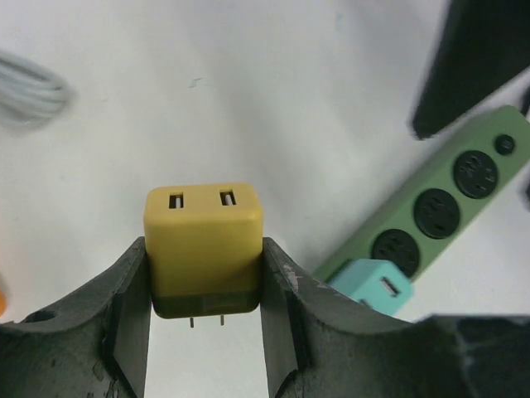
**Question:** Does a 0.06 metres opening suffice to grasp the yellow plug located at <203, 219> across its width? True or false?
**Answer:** True

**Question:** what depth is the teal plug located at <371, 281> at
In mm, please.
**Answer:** 196 millimetres

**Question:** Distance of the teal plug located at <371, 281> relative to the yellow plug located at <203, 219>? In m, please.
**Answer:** 0.128 metres

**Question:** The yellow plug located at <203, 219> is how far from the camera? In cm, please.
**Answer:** 11.4 centimetres

